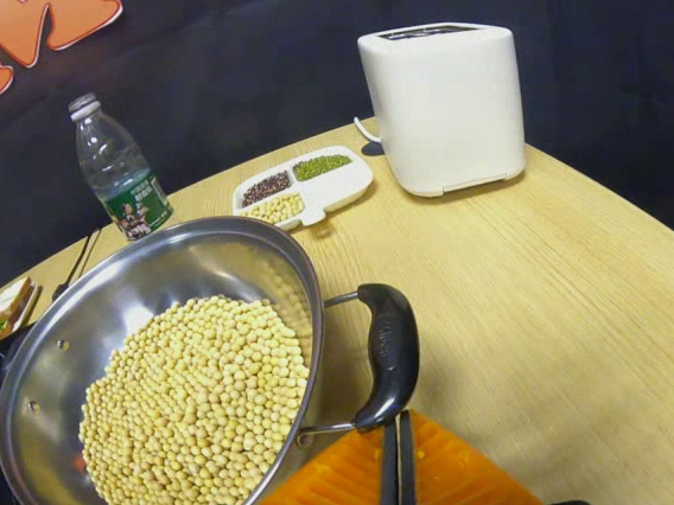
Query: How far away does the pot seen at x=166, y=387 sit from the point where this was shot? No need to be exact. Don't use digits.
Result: nine inches
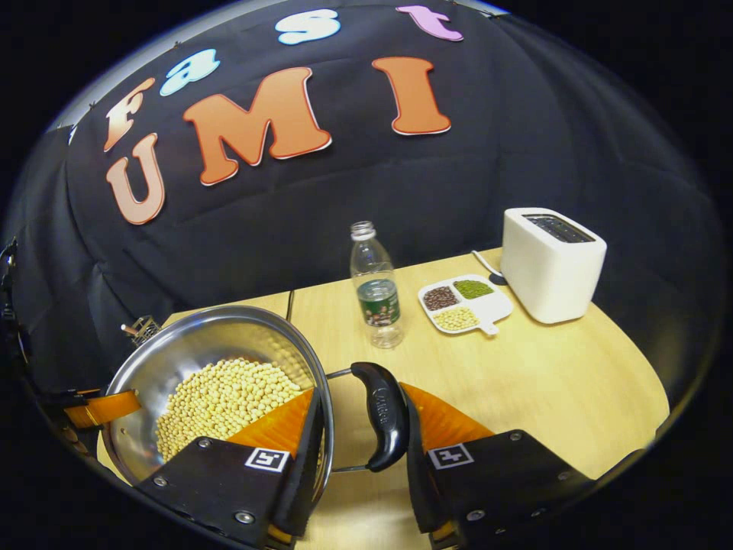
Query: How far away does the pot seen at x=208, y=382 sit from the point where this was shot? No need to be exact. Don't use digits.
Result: eight inches
